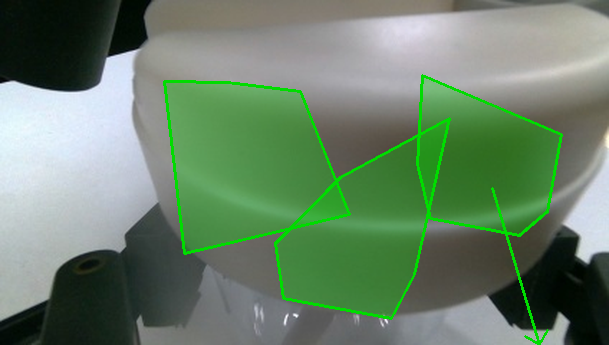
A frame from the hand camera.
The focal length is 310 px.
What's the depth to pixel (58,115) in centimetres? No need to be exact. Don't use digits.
Twenty-six centimetres
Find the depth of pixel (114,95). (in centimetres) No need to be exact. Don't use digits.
Thirty centimetres
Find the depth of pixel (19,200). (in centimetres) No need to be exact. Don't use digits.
Eighteen centimetres
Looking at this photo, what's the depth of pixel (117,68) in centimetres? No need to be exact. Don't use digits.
Thirty-five centimetres
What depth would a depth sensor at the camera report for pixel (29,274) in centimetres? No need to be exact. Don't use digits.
Fourteen centimetres
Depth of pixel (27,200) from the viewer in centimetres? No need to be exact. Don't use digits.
Eighteen centimetres
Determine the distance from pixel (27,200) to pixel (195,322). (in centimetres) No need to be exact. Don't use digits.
Fourteen centimetres
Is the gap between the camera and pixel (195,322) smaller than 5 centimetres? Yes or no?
No
